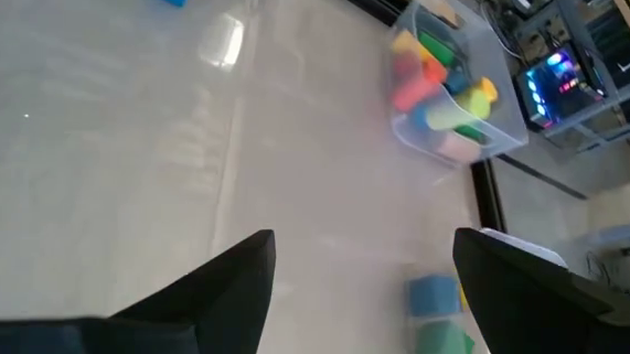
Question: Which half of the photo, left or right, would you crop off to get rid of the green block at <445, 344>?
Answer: Right

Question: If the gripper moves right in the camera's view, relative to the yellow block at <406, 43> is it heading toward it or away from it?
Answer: Toward it

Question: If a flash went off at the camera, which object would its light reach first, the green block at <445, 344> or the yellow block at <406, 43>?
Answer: The green block

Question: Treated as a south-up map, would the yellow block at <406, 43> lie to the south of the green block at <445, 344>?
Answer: Yes

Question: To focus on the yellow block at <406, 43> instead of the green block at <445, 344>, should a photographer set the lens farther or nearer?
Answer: Farther

